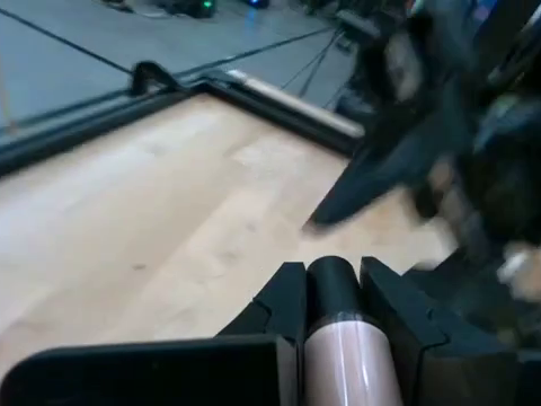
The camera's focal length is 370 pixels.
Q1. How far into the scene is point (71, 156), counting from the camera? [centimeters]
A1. Estimated at 38 centimeters.

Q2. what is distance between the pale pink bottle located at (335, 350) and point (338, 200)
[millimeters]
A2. approx 90 millimeters

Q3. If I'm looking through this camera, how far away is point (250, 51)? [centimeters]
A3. That's 409 centimeters.

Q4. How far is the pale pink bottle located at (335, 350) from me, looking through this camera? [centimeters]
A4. Depth: 7 centimeters.

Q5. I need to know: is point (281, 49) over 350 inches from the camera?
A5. no

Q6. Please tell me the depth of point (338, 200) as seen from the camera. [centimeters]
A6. I'd estimate 15 centimeters.

